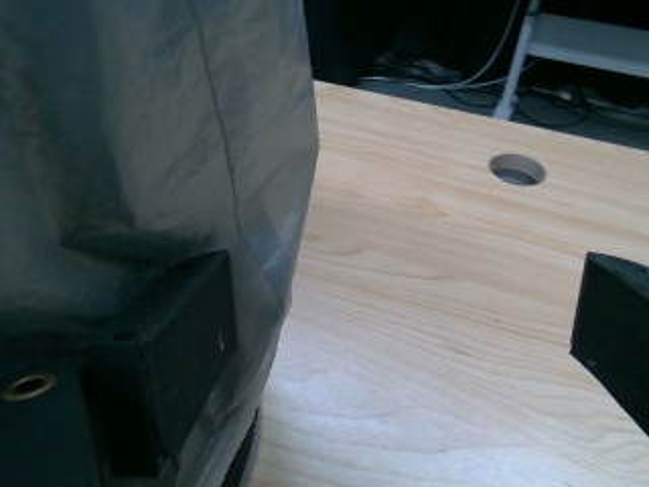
Along the viewing direction, how far away is the point at (538, 287)? Use a full sentence.
The z-distance from the camera to the point at (538, 287) is 28.1 cm.
Could you check if the point at (607, 47) is closer to the camera than 90 cm?
no
What's the range from the camera to the point at (343, 141)? Use a full sentence.
The point at (343, 141) appears at a camera distance of 41.5 cm.
